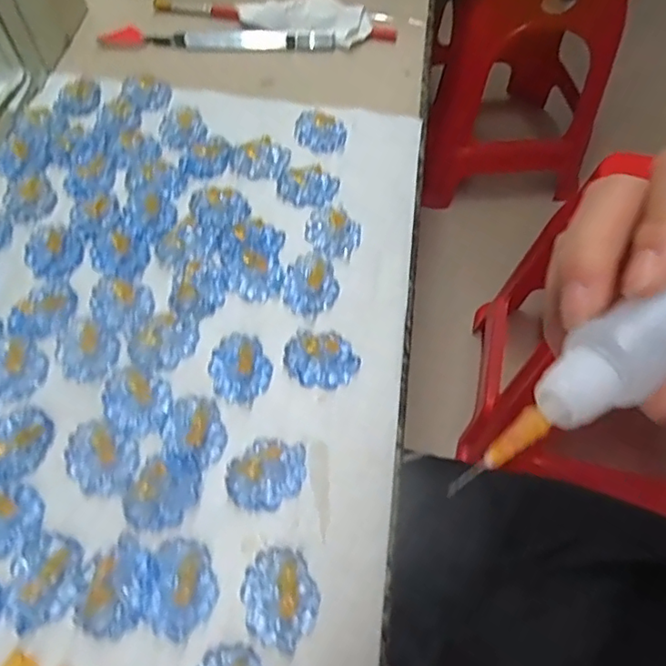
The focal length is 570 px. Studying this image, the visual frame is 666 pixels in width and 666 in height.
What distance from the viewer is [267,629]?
0.232 meters

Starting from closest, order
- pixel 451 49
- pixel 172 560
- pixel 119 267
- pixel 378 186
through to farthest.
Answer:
1. pixel 172 560
2. pixel 119 267
3. pixel 378 186
4. pixel 451 49

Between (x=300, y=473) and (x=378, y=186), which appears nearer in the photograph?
(x=300, y=473)

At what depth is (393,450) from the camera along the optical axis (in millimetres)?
275

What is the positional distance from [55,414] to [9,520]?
0.169 ft

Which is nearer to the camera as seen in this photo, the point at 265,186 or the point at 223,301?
the point at 223,301

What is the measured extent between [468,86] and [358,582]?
112.1cm

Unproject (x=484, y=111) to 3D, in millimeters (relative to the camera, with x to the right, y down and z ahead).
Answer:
(398, -582, 1489)

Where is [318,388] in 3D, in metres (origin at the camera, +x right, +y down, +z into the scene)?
(-0.007, 0.029, 0.289)

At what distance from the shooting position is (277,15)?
429 millimetres

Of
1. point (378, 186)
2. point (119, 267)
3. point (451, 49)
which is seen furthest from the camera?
point (451, 49)

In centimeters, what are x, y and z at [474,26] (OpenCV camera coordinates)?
(26.2, -56.7, 104.9)

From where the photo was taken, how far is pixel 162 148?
374mm

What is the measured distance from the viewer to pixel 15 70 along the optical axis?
0.380 meters

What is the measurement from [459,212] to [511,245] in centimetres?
16.2

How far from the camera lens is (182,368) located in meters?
0.296

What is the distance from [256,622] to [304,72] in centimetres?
37.9

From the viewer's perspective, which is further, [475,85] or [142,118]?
[475,85]

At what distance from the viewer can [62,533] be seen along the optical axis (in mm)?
248

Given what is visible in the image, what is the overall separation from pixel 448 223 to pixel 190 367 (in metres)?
1.164

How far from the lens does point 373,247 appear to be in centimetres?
33.1

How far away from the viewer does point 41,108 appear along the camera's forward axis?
15.18 inches

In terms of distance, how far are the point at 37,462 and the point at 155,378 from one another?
0.065 m
